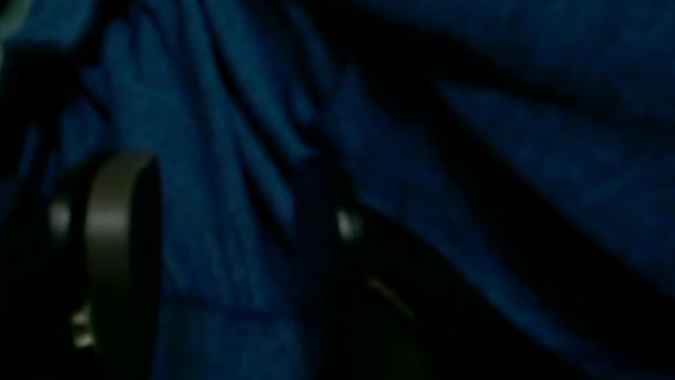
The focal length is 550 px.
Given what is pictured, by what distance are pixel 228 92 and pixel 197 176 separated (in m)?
0.027

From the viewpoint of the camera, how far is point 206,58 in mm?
172

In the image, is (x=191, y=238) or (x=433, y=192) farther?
(x=191, y=238)

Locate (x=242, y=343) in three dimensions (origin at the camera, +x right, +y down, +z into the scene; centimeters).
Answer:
(-2.6, 4.2, 14.5)

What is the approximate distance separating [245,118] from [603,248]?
96 millimetres

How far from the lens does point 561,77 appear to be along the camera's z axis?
11.3 centimetres

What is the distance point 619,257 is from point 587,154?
1.9 cm

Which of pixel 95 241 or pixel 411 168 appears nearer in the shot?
pixel 95 241

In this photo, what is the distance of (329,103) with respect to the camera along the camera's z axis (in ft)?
0.481

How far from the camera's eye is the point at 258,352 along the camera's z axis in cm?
14.2

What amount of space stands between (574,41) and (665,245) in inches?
1.53

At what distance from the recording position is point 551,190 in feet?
0.369

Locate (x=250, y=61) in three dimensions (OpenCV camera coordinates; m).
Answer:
(-0.027, -0.038, 0.164)

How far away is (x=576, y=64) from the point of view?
111 millimetres

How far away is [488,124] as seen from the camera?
0.121 metres

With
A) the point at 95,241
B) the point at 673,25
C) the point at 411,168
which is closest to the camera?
the point at 95,241

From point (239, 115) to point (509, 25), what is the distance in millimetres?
78

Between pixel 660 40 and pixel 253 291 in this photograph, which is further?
pixel 253 291

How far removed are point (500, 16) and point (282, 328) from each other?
88 mm

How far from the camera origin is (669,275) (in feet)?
0.330

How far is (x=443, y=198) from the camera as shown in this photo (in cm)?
12.7

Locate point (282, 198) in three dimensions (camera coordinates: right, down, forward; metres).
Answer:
(-0.016, 0.003, 0.150)

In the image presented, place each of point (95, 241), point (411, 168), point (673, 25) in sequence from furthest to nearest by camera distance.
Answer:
point (411, 168), point (673, 25), point (95, 241)
